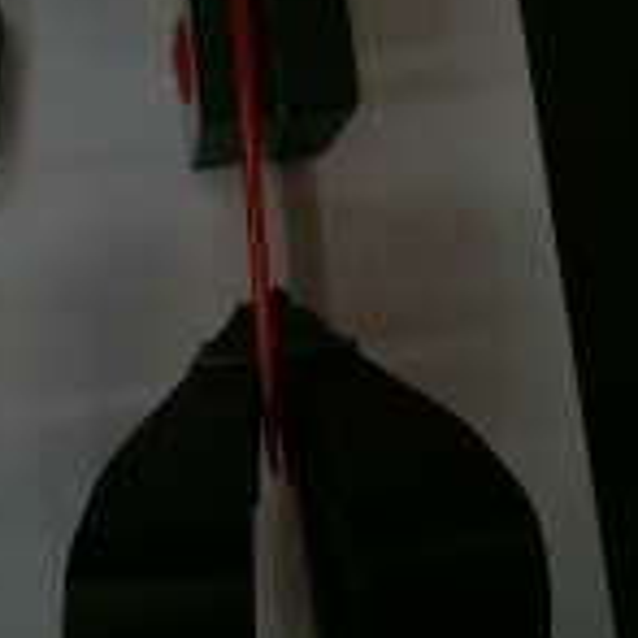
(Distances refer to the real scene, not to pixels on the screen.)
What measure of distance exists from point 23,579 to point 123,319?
58 millimetres

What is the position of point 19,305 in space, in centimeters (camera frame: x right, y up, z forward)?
(-8.2, 0.2, 17.6)

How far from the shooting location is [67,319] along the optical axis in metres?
0.179

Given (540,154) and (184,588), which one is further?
(540,154)

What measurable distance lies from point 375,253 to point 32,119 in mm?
102

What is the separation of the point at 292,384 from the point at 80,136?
0.106 metres

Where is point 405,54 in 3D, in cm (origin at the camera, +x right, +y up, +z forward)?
(2.6, 6.0, 20.1)

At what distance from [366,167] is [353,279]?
0.025 meters

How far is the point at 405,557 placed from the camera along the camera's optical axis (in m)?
0.075

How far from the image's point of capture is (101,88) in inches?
7.26

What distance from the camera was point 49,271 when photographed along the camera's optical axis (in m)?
0.178

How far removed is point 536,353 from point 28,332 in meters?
0.145

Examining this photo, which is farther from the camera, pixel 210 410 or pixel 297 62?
pixel 297 62

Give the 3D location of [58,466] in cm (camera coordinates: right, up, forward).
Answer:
(-7.0, -3.0, 17.7)

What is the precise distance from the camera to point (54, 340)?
17.8cm

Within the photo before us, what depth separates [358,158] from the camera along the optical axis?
19.6 cm

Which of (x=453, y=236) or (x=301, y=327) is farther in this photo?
(x=453, y=236)

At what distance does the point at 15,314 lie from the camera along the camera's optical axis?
0.576 ft

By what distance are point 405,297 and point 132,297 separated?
0.255 feet

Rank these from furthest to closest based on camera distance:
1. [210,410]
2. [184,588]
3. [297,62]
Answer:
[297,62] > [210,410] > [184,588]

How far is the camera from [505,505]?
7.9 cm

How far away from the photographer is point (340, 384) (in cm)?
10.5

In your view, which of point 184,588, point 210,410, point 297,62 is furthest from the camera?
point 297,62
